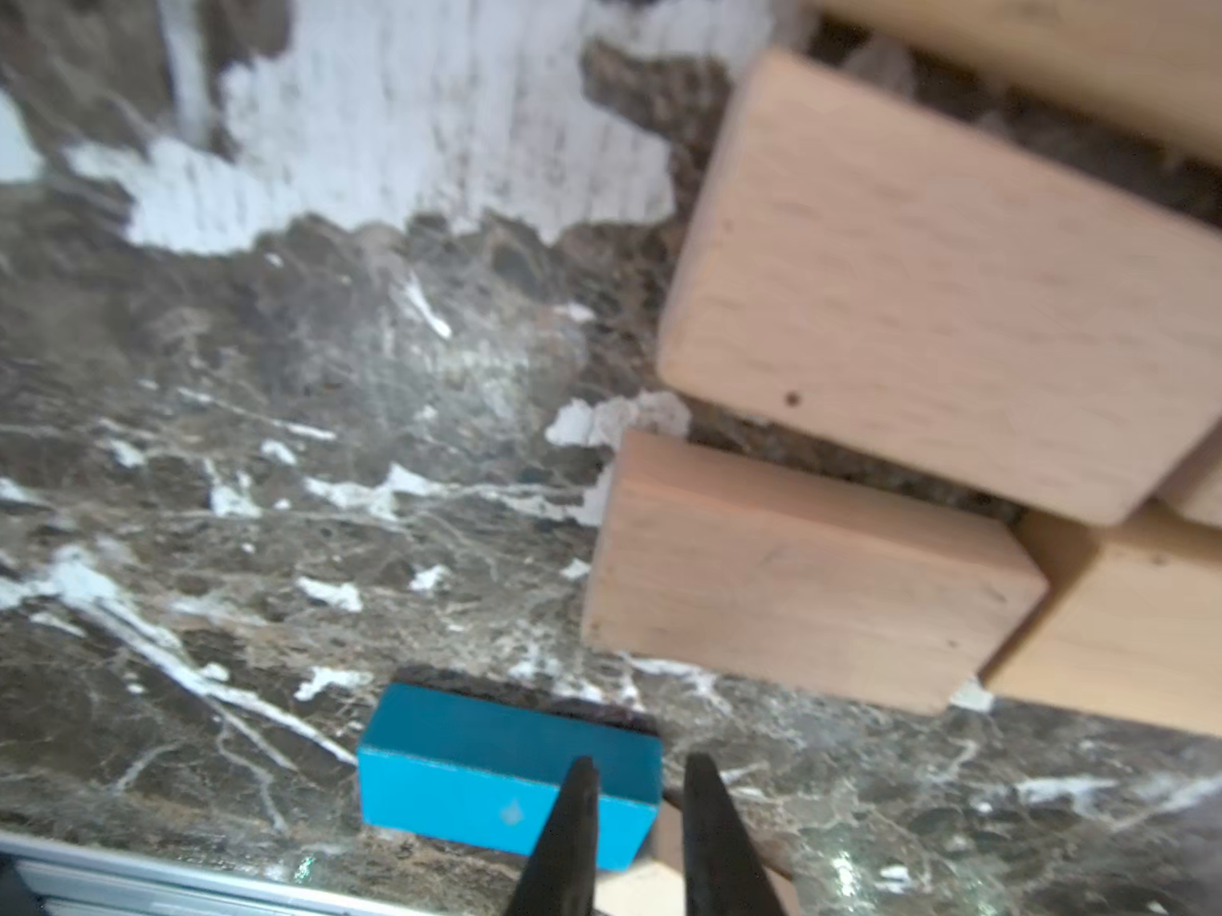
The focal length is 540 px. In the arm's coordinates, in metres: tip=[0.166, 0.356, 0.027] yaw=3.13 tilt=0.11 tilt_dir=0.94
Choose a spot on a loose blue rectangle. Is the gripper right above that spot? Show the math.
Loose blue rectangle: pixel (509, 774)
Spot straight below the gripper: (648, 690)
Gap right in the image: about -0.027 m
Gap up in the image: about -0.007 m
Image right, in the arm's axes = (cos(yaw), sin(yaw)) = (cos(3.13), sin(3.13)) = (-1.000, 0.012)
Image up, in the arm's axes = (-sin(yaw), cos(yaw)) = (-0.012, -1.000)
Move = gap right * image right + gap up * image up = -0.027 * (-1.000, 0.012) + (-0.007) * (-0.012, -1.000) = (0.027, 0.007) m
New position = tip + move = (0.166, 0.356) + (0.027, 0.007) = (0.193, 0.363) m
Distance to move = sqrt(0.027^2 + 0.007^2) = 0.028 m
Lined up (within 0.02 m)? 0.028 >= 0.02, so no
